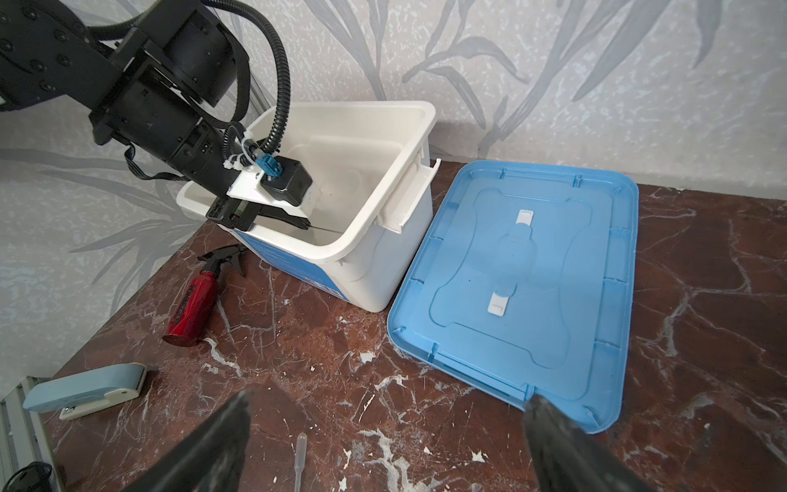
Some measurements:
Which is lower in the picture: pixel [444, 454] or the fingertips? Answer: Pixel [444, 454] is lower in the picture.
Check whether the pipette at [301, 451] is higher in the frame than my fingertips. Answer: No.
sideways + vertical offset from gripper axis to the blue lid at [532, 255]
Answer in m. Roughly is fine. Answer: It's 0.20 m to the right and 0.09 m down in the gripper's frame.
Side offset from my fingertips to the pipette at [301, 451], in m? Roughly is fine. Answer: Something like 0.09 m to the left.
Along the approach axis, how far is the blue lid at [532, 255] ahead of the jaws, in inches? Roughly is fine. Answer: Approx. 10 in.
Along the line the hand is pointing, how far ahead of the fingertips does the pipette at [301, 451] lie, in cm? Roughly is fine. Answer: About 13 cm.
